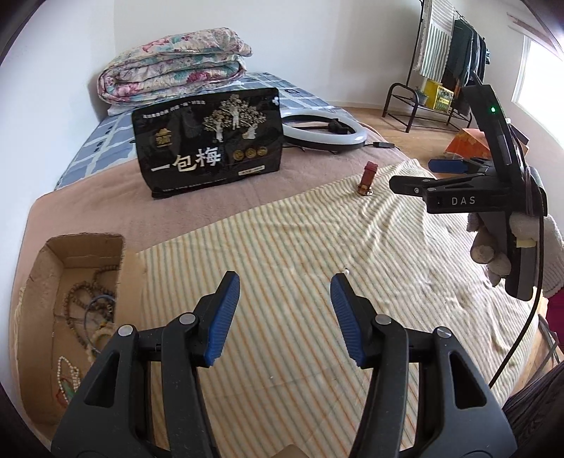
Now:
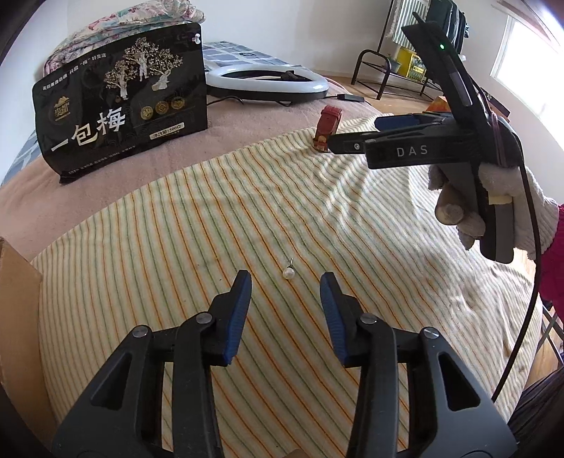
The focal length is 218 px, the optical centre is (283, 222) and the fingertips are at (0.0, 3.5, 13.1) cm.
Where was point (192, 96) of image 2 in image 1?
[272, 146]
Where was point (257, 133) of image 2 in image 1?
[318, 178]
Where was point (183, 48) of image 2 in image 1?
[266, 107]
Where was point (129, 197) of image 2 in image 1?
[232, 218]
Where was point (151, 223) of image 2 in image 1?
[253, 238]
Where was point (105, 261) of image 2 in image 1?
[218, 262]
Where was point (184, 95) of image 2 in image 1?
[267, 145]
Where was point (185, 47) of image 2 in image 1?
[267, 106]
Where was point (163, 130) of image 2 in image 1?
[249, 169]
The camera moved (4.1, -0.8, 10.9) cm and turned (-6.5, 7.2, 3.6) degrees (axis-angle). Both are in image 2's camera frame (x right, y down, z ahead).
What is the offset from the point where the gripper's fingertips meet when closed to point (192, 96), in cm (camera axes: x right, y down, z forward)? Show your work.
Same point in image 1: (272, 146)
Lens distortion: too large to triangulate
Depth by eye ~ 21.2 cm
Right of the camera ~ -10.8 cm
Down from the camera ~ -15.0 cm
Offset = (right, down, depth) - fingertips = (-10.8, -15.0, 21.2) - (0.0, 3.5, 13.1) = (-10.8, -18.5, 8.1) cm
If I closed now, would that point be between the fingertips? no
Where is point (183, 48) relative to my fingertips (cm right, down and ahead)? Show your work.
Same point in image 1: (266, 107)
Lens distortion: too large to triangulate
Depth by eye ~ 17.2 cm
Right of the camera ~ -11.6 cm
Down from the camera ~ -20.3 cm
Offset = (right, down, depth) - fingertips = (-11.6, -20.3, 17.2) - (0.0, 3.5, 13.1) = (-11.6, -23.8, 4.1) cm
If I closed now, would that point be between the fingertips? no
